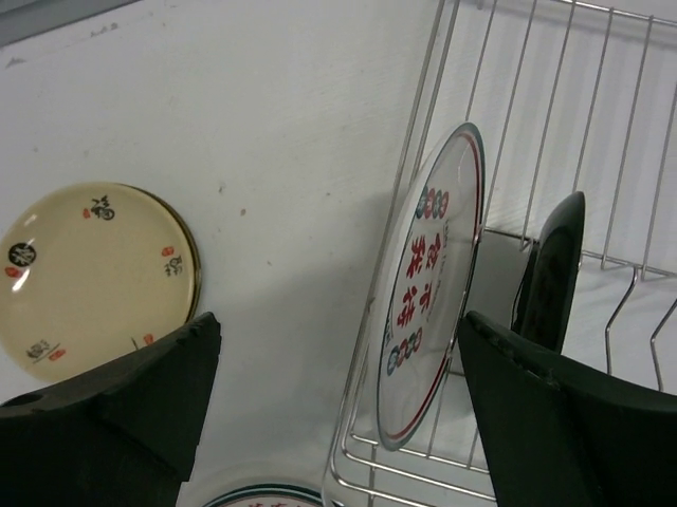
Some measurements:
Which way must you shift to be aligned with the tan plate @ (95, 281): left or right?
Left.

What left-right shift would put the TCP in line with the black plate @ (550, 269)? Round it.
10 cm right.

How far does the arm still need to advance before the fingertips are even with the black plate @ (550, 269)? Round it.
Around 4 cm.

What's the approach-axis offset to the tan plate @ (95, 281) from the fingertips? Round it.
Around 11 cm.

